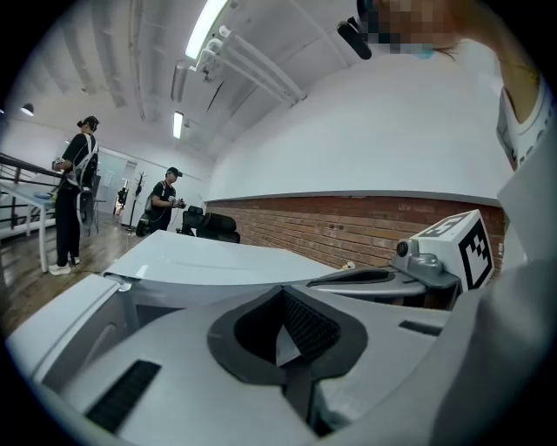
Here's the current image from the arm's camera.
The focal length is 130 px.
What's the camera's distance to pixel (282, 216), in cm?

Approximately 136 cm.

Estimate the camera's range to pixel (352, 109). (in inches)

Approximately 33 in.

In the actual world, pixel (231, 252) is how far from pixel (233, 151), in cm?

Approximately 322 cm.

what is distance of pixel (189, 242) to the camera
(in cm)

Approximately 26 cm.

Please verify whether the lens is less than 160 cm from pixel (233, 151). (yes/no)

No.

